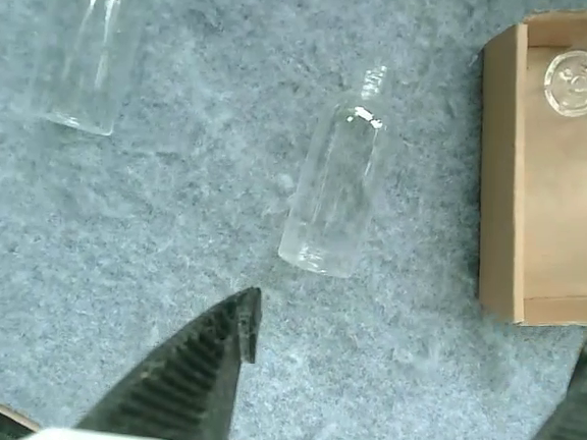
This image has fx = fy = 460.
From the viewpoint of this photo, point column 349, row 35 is 25.5 centimeters away.
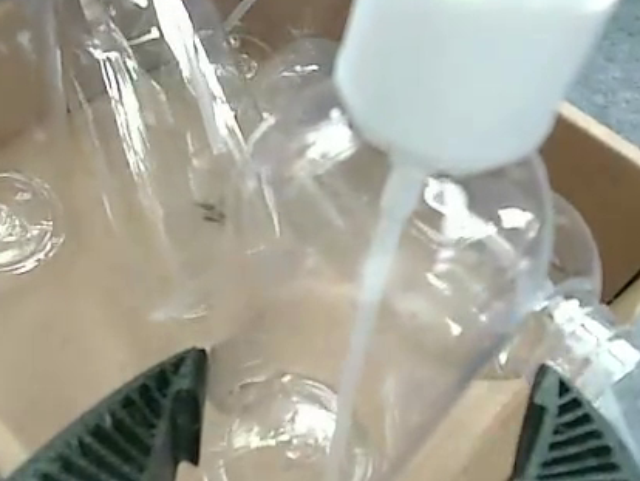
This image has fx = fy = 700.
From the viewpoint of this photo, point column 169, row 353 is 16.0 centimeters away.
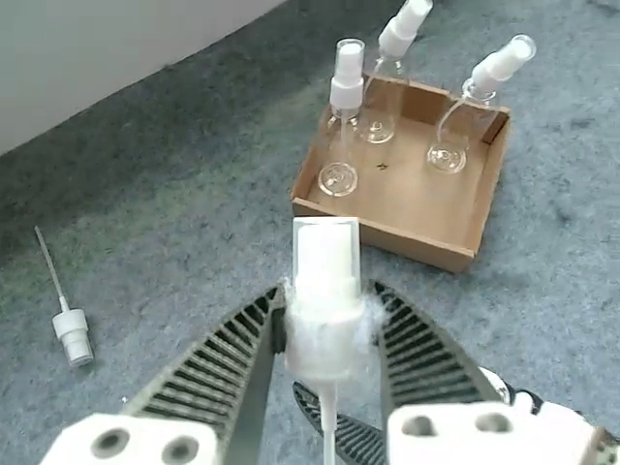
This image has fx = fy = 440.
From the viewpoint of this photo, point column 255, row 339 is 10.6 centimeters away.
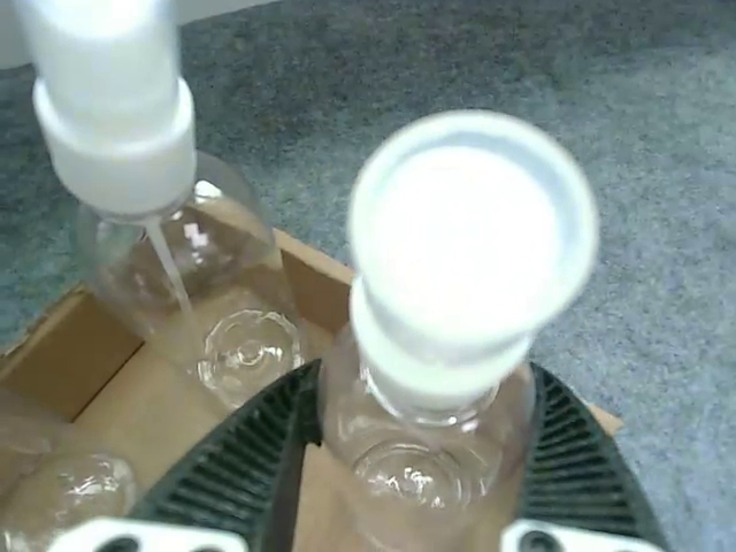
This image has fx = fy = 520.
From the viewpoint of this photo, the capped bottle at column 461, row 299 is 5.7 centimeters away.
